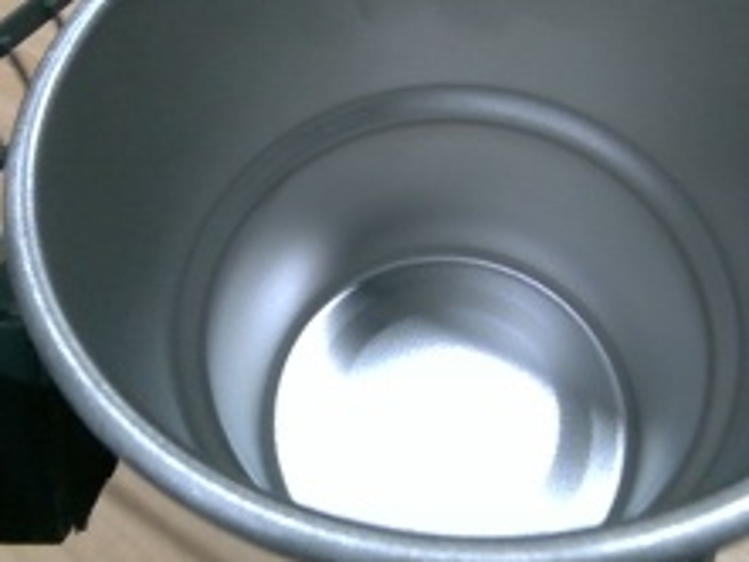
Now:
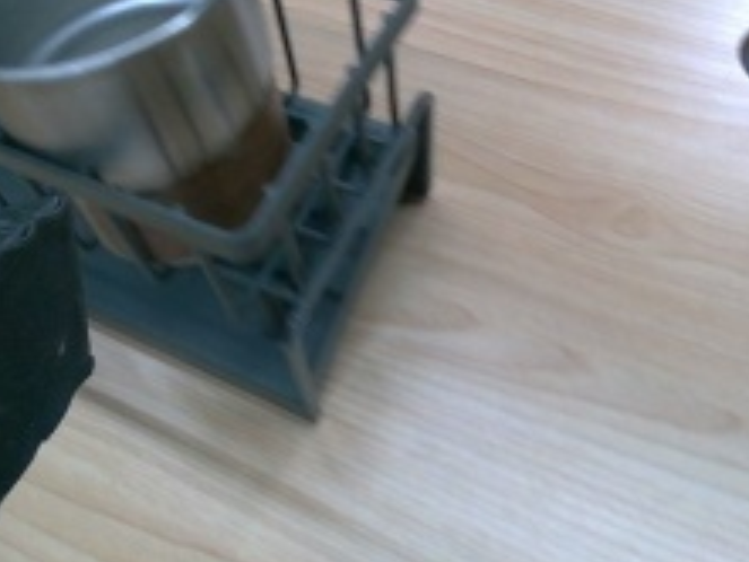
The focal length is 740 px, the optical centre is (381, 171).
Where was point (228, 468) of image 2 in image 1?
out of view
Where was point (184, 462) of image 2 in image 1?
out of view
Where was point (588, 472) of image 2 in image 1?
out of view
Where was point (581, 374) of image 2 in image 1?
out of view
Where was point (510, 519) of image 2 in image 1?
out of view
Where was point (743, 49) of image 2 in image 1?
out of view
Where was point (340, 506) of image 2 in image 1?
out of view
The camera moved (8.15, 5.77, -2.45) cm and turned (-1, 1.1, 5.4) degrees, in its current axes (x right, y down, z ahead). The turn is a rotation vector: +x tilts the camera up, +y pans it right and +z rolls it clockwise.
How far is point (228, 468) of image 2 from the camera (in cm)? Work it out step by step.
In image 1: out of view, so can't triangulate
Depth by eye ≈ 22.3 cm
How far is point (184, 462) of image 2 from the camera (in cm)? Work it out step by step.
In image 1: out of view, so can't triangulate
Depth by eye ≈ 22.5 cm
